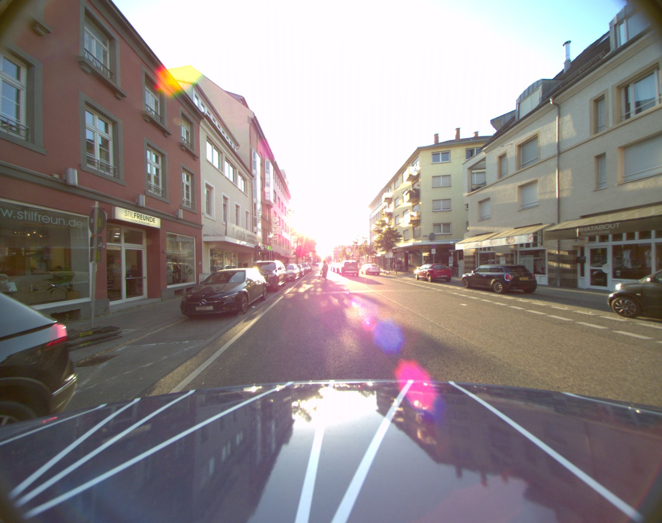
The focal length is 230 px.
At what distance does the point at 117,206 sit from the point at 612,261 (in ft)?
66.6

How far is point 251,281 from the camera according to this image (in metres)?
8.92

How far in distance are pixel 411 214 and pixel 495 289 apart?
69.5 ft

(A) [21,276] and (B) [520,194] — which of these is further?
(B) [520,194]

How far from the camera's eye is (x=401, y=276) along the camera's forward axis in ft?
85.5

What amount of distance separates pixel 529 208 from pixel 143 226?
2082 centimetres

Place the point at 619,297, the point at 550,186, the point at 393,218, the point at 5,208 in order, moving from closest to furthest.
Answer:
the point at 5,208 < the point at 619,297 < the point at 550,186 < the point at 393,218

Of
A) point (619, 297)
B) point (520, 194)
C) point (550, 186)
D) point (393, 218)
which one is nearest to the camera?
point (619, 297)

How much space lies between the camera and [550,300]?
32.2 ft

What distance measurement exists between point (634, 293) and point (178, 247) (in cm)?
1777

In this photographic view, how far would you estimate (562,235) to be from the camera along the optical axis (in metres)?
11.4

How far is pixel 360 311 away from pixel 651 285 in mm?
7428

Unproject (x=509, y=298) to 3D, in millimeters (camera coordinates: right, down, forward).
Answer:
(8041, 1577, 10519)

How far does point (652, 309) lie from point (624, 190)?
297 inches

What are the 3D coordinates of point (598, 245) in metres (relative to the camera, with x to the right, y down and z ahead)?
(12.86, -0.90, 11.24)

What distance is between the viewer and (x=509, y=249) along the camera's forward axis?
1626cm

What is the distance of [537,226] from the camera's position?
14.3m

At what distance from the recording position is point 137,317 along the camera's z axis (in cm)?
754

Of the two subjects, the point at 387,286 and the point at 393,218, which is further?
the point at 393,218

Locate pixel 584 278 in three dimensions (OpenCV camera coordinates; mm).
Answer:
(12766, 747, 11757)

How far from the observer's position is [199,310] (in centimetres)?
646

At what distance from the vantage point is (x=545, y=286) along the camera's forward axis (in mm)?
13890

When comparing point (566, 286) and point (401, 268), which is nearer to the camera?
point (566, 286)
